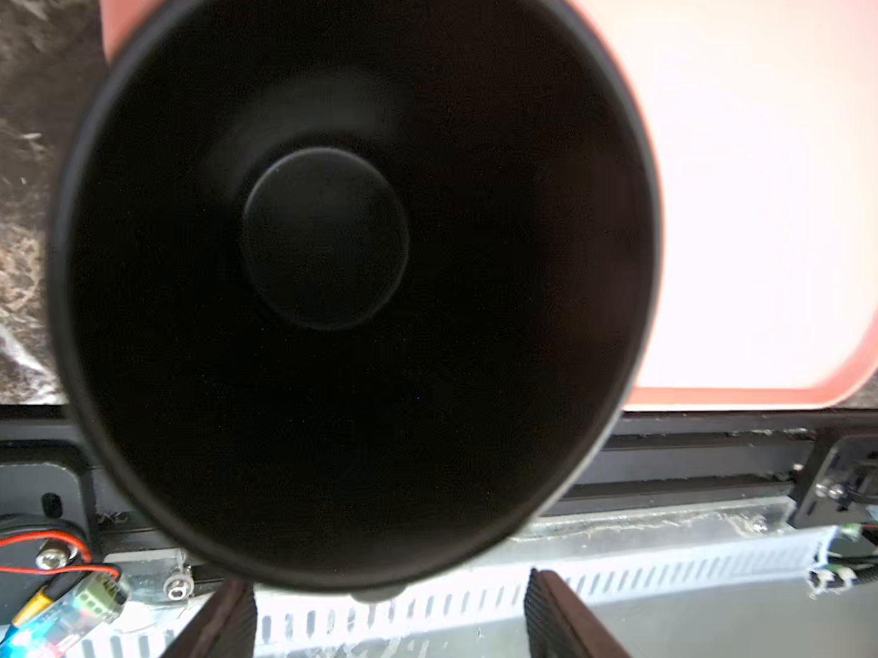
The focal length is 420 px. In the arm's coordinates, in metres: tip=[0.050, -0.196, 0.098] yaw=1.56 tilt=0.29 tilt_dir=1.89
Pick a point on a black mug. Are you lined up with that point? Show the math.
Black mug: pixel (326, 243)
Spot straight below the gripper: (330, 405)
Error right in the image ≈ -0.001 m
Error up in the image ≈ 0.063 m
Image right, in the arm's axes = (cos(yaw), sin(yaw)) = (cos(1.56), sin(1.56)) = (0.011, 1.000)
Image up, in the arm's axes = (-sin(yaw), cos(yaw)) = (-1.000, 0.011)
Move = error right * image right + error up * image up = -0.001 * (0.011, 1.000) + 0.063 * (-1.000, 0.011) = (-0.063, 0.000) m
New position = tip + move = (0.050, -0.196) + (-0.063, 0.000) = (-0.013, -0.196) m
Distance to move = sqrt((-0.063)^2 + 0.000^2) = 0.063 m
Lined up (within 0.02 m)? 0.063 >= 0.02, so no
